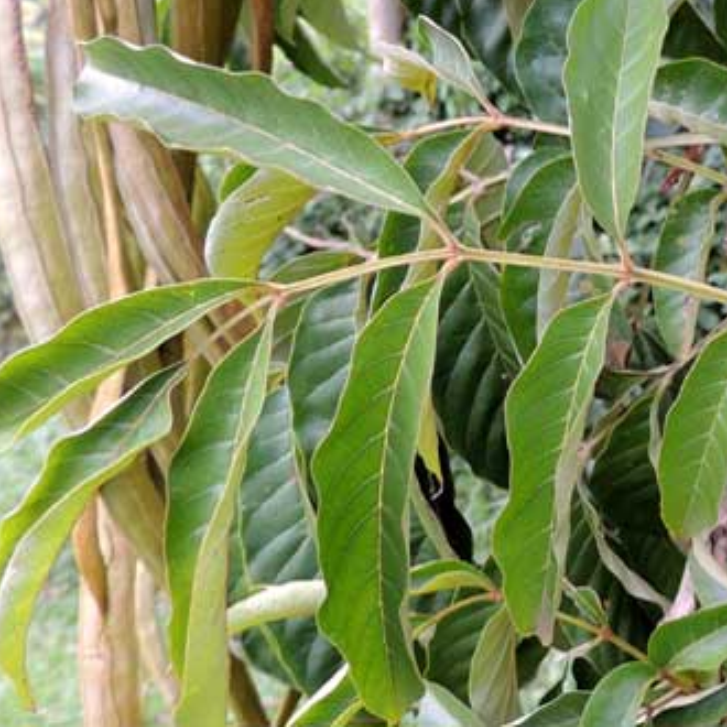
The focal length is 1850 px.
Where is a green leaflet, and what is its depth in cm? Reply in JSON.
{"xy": [241, 122], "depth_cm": 50.3}
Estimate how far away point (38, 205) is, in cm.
63.3
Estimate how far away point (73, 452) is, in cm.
51.6
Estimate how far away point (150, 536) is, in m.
0.618
